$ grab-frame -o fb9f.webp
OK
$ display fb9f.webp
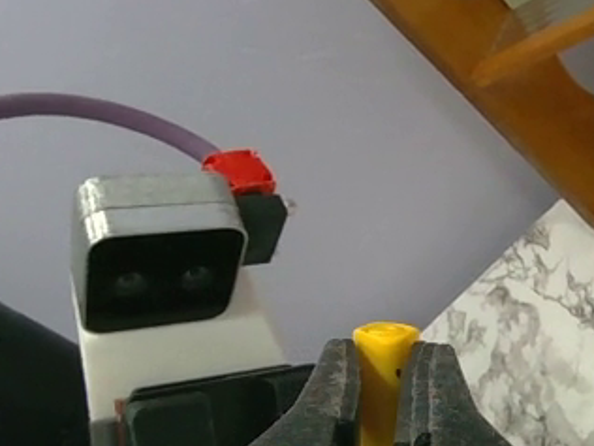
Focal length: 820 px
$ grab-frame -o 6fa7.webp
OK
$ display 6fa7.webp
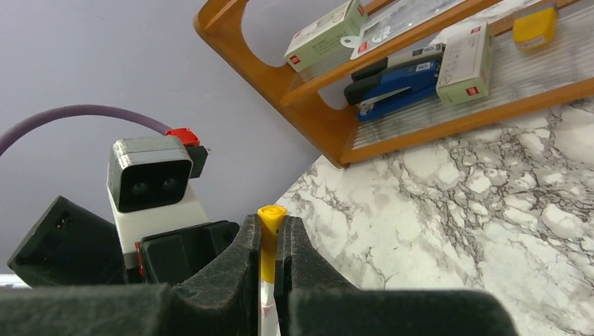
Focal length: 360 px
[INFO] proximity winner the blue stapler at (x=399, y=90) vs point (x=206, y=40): point (x=206, y=40)
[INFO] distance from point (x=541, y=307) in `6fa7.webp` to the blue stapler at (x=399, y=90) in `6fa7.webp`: 13.7 inches
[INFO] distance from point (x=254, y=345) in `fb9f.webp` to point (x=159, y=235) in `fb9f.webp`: 1.9 inches
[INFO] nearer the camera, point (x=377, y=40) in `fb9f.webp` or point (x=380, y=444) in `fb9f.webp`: point (x=380, y=444) in `fb9f.webp`
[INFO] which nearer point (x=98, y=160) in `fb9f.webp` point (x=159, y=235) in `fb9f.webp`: point (x=159, y=235) in `fb9f.webp`
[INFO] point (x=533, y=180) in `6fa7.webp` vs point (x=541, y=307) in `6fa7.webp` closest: point (x=541, y=307) in `6fa7.webp`
